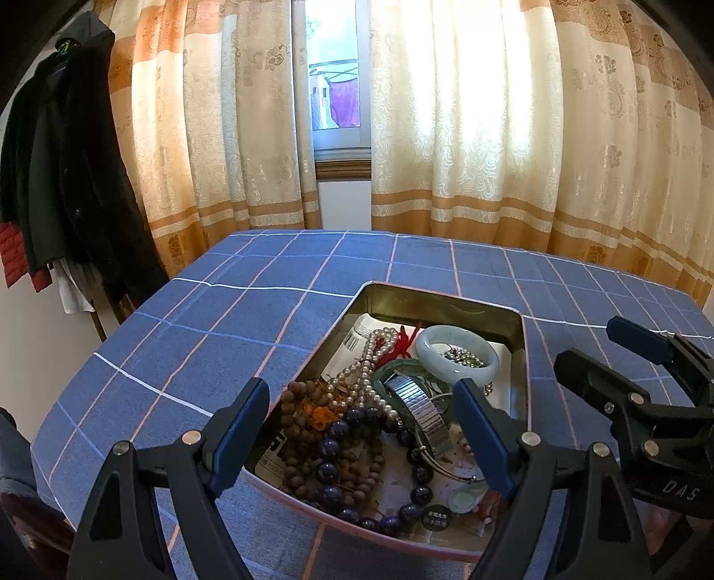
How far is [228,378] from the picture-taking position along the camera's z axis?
21.9 cm

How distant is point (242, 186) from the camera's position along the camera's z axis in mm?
695

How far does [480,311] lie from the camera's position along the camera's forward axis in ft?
0.749

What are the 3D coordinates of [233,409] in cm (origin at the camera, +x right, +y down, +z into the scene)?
(-4.3, 3.5, 8.3)

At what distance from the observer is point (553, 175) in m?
0.553

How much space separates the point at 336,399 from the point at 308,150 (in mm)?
744

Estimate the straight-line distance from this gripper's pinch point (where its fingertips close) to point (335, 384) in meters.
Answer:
0.075

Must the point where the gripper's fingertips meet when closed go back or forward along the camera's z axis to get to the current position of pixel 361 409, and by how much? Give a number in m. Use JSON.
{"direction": "forward", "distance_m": 0.034}

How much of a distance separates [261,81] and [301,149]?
0.246m

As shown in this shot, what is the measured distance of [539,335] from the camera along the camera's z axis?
0.250m

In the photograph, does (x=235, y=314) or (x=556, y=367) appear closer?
(x=556, y=367)

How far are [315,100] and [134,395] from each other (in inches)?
38.54

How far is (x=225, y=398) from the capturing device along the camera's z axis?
0.201 m

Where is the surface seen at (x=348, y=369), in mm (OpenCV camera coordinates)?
(-9, 48, 213)

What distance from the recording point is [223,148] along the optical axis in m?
0.671

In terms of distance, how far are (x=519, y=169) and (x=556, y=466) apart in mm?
855

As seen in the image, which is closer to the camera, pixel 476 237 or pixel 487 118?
pixel 487 118

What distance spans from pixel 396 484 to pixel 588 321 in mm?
312

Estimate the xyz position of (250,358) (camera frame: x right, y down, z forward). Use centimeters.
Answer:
(-10.2, 4.7, 23.9)

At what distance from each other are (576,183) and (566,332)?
64.5 cm

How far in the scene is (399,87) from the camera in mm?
538

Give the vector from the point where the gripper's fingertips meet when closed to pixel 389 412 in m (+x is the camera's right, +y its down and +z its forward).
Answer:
(0.019, 0.032, 0.035)

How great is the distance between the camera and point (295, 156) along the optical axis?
0.643m

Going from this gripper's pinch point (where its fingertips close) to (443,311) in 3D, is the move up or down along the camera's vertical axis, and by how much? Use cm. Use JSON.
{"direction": "up", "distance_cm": 3.2}

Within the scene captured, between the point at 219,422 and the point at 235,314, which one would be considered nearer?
the point at 219,422

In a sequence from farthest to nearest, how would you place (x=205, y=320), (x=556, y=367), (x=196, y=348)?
1. (x=205, y=320)
2. (x=196, y=348)
3. (x=556, y=367)

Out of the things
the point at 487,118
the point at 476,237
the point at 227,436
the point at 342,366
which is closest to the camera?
the point at 227,436
